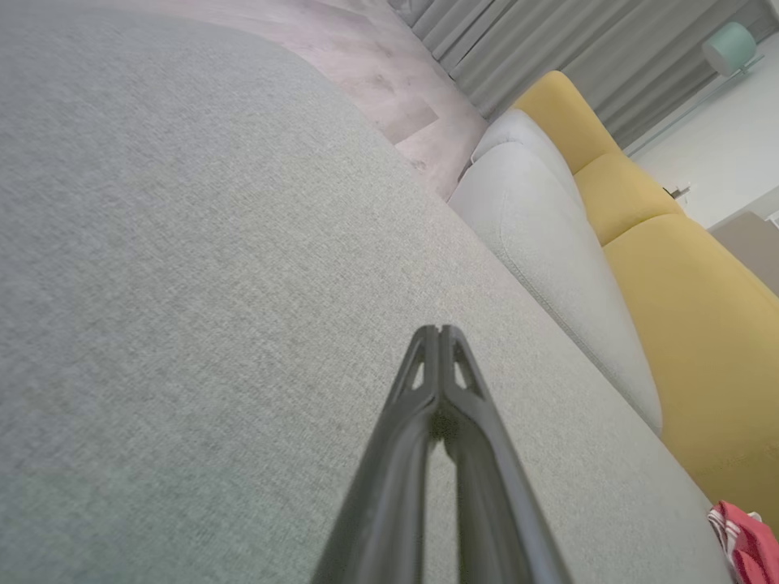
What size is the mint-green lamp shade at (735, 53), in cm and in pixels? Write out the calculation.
Actual span ≈ 30.5 cm
Edges: (714, 32), (747, 66)
Span in the image = √((747 − 714)² + (66 − 32)²) = 47 px
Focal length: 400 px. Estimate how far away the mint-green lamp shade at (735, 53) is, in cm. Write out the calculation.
Depth = focal length × actual span / span in the image = 400 × 30.5 / 47 = 259.6 cm
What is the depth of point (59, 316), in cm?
12.3
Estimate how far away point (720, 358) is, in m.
0.861
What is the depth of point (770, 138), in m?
1.864
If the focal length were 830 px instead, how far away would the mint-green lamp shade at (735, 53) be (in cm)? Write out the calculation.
Depth = focal length × actual span / span in the image = 830 × 30.5 / 47 = 538.6 cm
